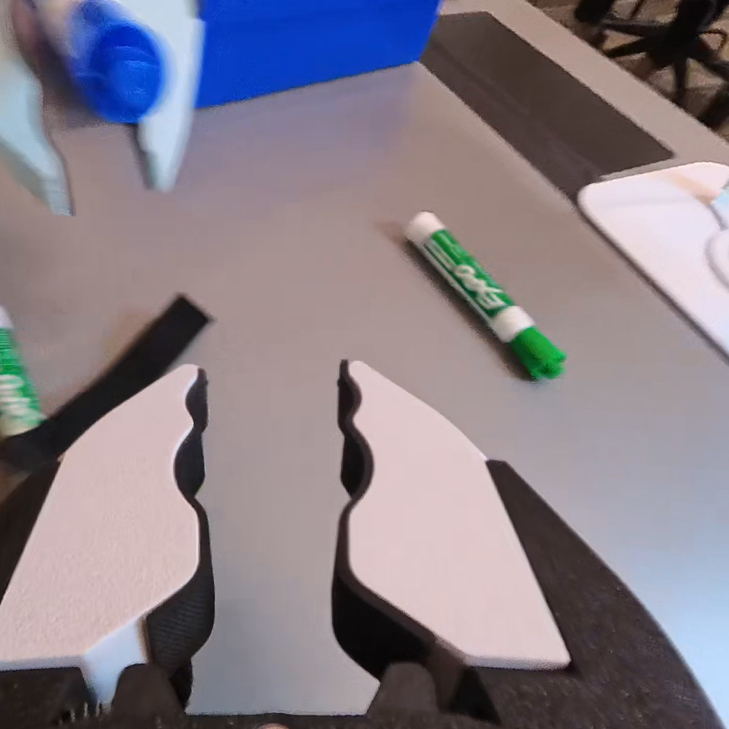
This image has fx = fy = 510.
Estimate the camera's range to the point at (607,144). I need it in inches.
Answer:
About 18.0 in.
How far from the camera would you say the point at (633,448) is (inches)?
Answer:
About 10.9 in.
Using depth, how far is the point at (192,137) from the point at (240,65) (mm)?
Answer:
About 62 mm.
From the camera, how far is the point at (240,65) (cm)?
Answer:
About 35.9 cm.
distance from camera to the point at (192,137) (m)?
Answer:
About 0.345 m.
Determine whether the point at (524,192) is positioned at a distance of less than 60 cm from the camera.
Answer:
Yes.
